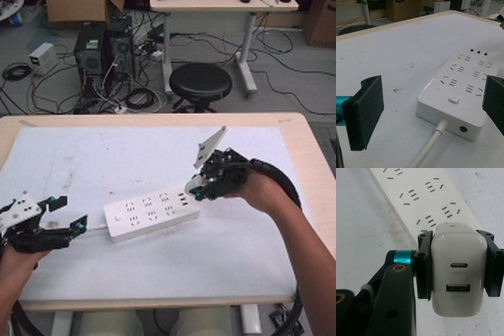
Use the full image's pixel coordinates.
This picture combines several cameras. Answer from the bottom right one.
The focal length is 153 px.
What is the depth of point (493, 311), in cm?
21.6
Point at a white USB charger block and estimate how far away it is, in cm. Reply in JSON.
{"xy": [457, 270], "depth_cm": 9.0}
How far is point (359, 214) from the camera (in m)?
0.215
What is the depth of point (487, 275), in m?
0.091
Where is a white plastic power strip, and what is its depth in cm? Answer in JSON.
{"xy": [430, 200], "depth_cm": 20.2}
